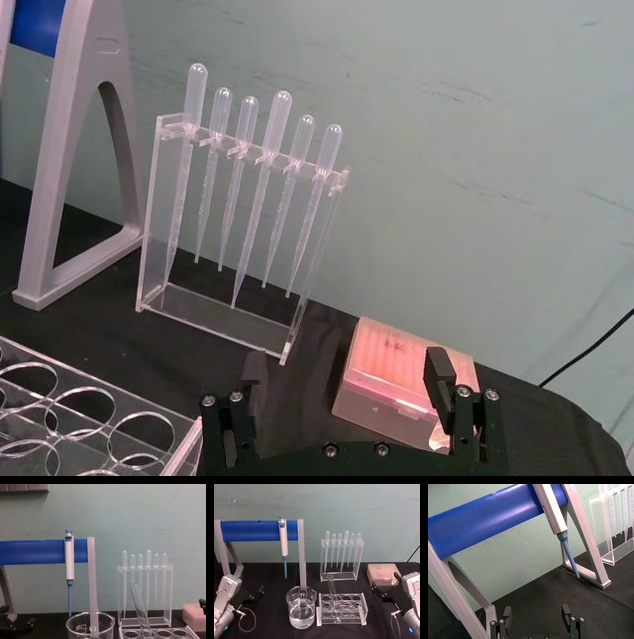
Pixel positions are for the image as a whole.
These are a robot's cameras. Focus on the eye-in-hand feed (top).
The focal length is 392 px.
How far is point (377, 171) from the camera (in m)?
0.70
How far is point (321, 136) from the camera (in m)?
0.70
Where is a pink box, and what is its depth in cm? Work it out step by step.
Position in the image: (398, 371)
Endpoints: (386, 434), (418, 337)
Span in pixels = √((418 − 386)² + (434 − 337)²) = 102 px
True span ≈ 9.1 cm
Depth = focal length × true span ÷ span in pixels = 392 × 9.1 ÷ 102 = 35.0 cm
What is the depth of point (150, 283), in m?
0.38
